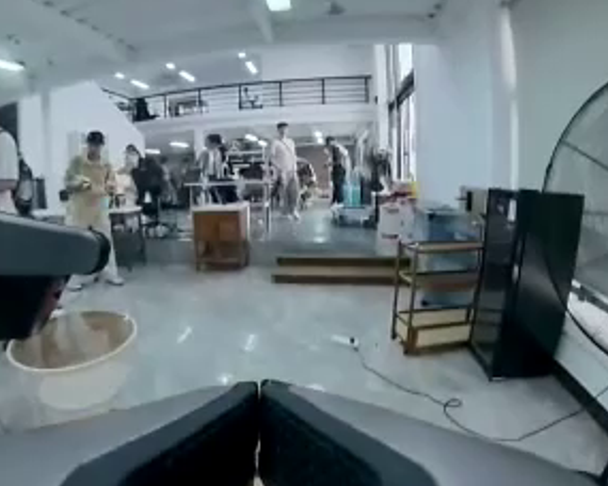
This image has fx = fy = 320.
Q: I want to know how far point (107,365) is from the camera.
A: around 3.8 feet
Q: What's the camera's distance to point (491,209)?
A: around 5.9 feet
Q: How far is point (178,231) from me, looking through this camera?
A: around 15.2 feet
Q: camera to point (190,131) distance pls
A: around 16.2 feet
